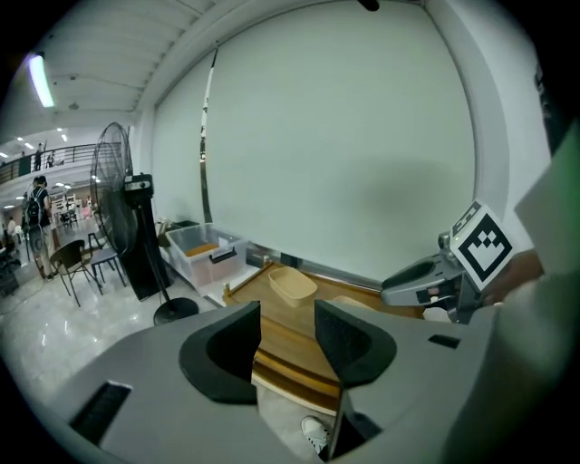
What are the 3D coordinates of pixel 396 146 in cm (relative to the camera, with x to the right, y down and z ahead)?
(44.3, -36.1, 42.3)

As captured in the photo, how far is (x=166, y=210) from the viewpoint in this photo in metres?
1.518

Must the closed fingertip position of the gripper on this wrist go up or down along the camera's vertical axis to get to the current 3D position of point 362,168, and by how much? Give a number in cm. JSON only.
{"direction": "up", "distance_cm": 33.7}

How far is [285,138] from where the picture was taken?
25.03 inches

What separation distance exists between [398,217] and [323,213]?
0.346 meters

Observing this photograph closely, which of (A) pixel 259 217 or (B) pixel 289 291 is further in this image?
(A) pixel 259 217

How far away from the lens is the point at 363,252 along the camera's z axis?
61.3 centimetres

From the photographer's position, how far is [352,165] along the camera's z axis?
21.10 inches

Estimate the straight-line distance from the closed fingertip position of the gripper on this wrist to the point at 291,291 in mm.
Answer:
385

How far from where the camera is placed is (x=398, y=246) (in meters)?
0.526

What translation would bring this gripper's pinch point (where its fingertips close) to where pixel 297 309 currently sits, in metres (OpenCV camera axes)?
(0.019, 0.181, 0.281)

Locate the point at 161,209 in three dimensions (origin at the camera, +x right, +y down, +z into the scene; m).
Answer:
(-1.897, -0.358, 1.604)

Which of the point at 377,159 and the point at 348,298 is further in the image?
the point at 377,159

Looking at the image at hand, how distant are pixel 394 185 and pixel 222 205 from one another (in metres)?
1.114

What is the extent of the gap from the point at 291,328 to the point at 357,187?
1.940 feet

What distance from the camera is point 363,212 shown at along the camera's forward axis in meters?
0.567

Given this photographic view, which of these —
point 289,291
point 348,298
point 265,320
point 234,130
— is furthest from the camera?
point 234,130

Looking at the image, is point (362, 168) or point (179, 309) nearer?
point (362, 168)

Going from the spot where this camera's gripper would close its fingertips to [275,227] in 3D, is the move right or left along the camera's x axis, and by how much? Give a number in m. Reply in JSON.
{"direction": "left", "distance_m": 0.086}

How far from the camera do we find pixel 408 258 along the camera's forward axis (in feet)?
1.679

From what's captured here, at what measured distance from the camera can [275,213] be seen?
79.8 cm

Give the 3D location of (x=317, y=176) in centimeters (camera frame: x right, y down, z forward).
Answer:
(13.8, -27.6, 62.3)

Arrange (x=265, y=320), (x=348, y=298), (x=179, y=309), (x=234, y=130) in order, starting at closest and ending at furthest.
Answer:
1. (x=265, y=320)
2. (x=348, y=298)
3. (x=234, y=130)
4. (x=179, y=309)

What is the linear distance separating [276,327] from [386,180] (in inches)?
26.10

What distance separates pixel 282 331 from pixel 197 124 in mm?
1568

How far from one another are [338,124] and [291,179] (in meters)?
0.352

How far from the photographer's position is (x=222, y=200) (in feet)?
3.306
